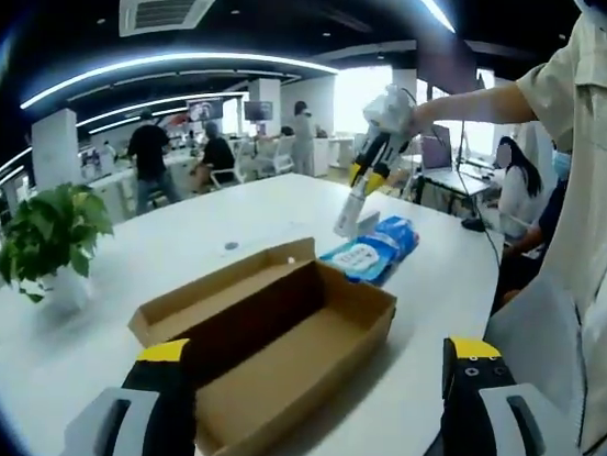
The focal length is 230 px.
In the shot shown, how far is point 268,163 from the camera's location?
10.777ft

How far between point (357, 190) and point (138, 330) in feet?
1.382

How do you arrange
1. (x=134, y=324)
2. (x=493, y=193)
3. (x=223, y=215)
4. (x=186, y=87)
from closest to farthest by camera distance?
(x=134, y=324), (x=223, y=215), (x=493, y=193), (x=186, y=87)

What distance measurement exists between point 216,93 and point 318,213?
20.994ft

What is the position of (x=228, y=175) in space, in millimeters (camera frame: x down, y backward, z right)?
(-643, -2675, -910)

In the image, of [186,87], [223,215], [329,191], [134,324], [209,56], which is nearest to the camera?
[134,324]

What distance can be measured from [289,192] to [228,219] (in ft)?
1.136

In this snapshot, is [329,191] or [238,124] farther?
[238,124]

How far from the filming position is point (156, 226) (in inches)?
29.41

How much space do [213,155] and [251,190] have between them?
1.885m

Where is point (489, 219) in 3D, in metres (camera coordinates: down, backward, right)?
(-0.090, -1.393, 1.446)

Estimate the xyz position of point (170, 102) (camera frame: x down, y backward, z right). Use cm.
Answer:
(-335.2, -478.7, -358.1)

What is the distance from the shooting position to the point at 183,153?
335.2cm

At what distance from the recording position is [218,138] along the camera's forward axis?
8.576ft

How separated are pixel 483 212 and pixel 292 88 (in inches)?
238.18

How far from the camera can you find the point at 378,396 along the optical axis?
0.231 metres

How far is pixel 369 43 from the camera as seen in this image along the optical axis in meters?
3.311

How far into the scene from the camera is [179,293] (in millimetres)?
370

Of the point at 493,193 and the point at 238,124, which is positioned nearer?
the point at 493,193

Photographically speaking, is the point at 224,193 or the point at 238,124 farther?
the point at 238,124

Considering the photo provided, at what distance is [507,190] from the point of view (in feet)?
3.809

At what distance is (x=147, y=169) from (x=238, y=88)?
489.5 centimetres

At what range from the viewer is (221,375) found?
26.4 cm
